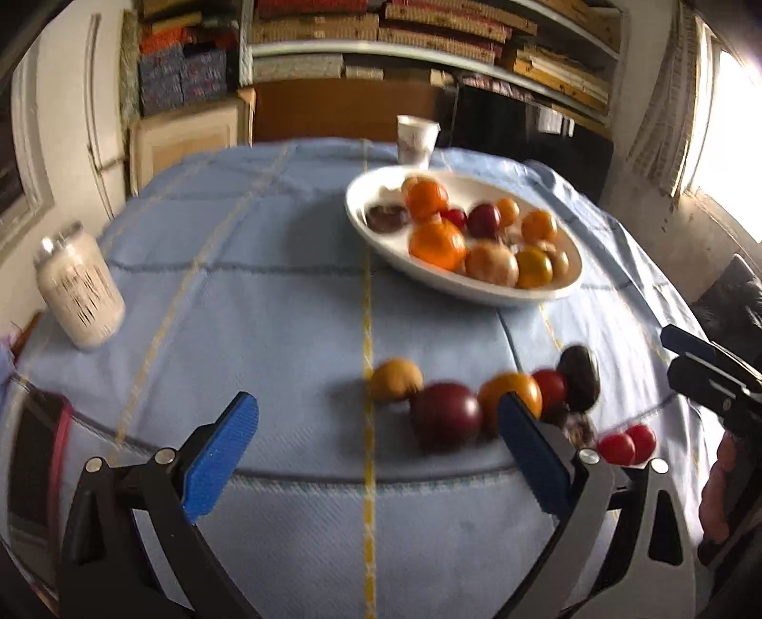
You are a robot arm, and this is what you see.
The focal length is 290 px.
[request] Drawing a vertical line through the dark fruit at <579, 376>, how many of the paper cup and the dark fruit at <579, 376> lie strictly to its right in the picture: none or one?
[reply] None
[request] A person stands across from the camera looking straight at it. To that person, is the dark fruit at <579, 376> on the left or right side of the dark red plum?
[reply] Left
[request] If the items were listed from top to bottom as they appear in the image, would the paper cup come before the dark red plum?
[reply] Yes
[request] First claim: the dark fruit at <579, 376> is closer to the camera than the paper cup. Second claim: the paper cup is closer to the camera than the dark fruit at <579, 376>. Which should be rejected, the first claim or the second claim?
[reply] The second claim
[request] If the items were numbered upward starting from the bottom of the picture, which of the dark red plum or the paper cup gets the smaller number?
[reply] The dark red plum
